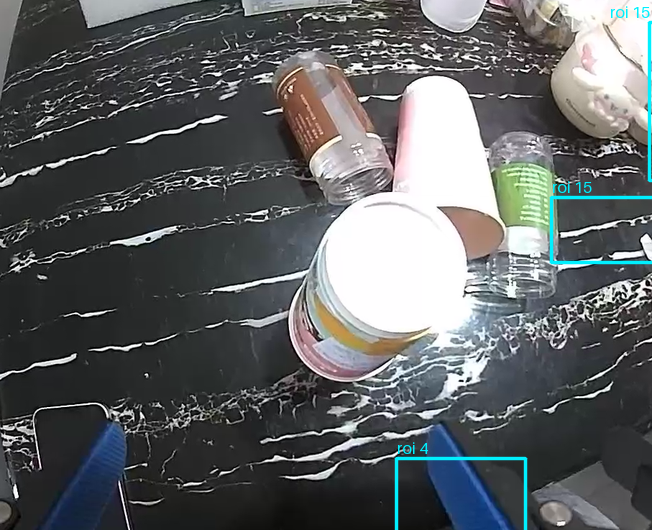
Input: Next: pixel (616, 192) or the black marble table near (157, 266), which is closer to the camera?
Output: the black marble table near (157, 266)
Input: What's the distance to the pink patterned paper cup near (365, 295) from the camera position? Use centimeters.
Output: about 17.3 cm
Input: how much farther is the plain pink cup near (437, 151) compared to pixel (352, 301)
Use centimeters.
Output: about 12.7 cm
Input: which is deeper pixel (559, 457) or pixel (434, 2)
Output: pixel (434, 2)
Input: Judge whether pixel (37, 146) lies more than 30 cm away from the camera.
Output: yep
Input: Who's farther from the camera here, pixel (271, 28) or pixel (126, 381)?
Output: pixel (271, 28)
